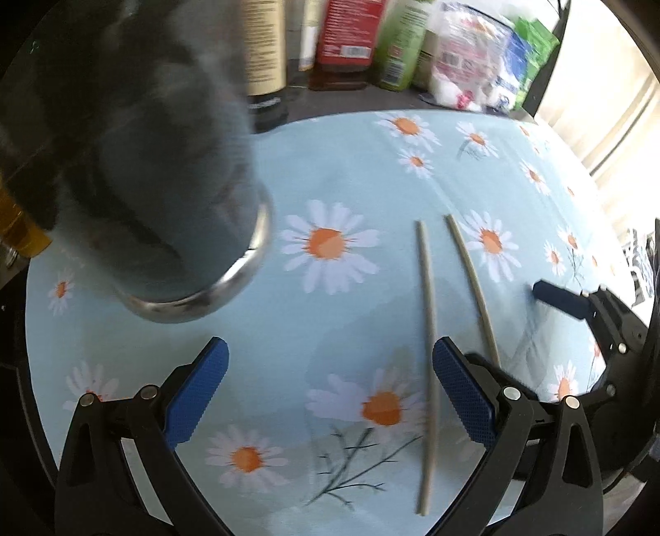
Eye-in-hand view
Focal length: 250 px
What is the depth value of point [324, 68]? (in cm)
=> The camera sees point [324, 68] at a depth of 20.0 cm.
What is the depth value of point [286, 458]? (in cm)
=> The camera sees point [286, 458] at a depth of 9.9 cm.
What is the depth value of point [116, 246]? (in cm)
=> The camera sees point [116, 246] at a depth of 6.1 cm.
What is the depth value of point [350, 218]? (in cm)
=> The camera sees point [350, 218] at a depth of 16.0 cm.
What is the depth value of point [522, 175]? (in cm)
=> The camera sees point [522, 175] at a depth of 23.0 cm.
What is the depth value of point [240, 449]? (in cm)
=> The camera sees point [240, 449] at a depth of 9.8 cm.
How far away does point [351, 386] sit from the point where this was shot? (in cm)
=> The estimated depth of point [351, 386] from the camera is 11.9 cm.
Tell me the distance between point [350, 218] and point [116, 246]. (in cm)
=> distance from point [350, 218] to point [116, 246] is roughly 13.1 cm
